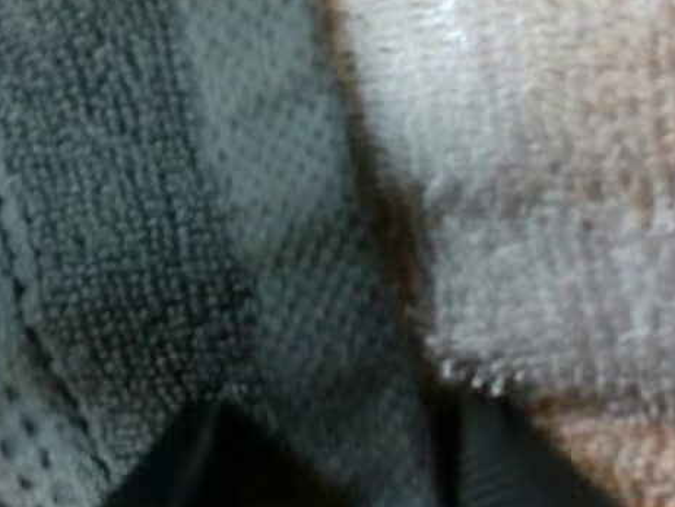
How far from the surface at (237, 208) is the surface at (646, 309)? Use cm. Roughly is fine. Just about 5cm.
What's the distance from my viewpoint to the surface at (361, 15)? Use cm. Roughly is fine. Depth: 11cm.
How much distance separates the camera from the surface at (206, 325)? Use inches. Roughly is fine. Close to 5in.
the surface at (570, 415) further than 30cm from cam no
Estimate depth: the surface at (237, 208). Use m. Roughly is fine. 0.12m or so.
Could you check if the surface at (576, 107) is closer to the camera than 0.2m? yes
